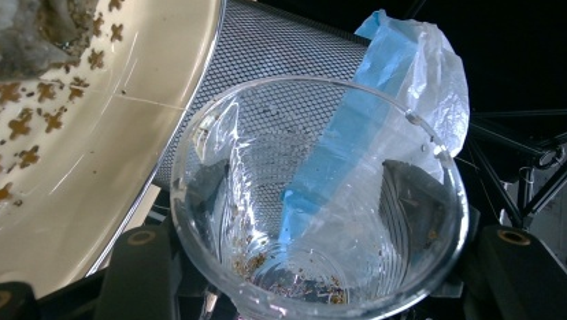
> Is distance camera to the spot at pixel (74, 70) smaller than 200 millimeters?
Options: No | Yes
Yes
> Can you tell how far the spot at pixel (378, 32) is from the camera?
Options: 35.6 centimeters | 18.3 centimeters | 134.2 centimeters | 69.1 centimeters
18.3 centimeters
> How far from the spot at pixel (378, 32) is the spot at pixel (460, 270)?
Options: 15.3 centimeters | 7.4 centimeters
15.3 centimeters
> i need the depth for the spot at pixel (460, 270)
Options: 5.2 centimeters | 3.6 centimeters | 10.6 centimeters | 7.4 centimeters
7.4 centimeters
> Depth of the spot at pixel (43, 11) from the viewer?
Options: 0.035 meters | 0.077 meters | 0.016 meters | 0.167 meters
0.077 meters
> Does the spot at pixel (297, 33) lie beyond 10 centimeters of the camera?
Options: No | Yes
Yes
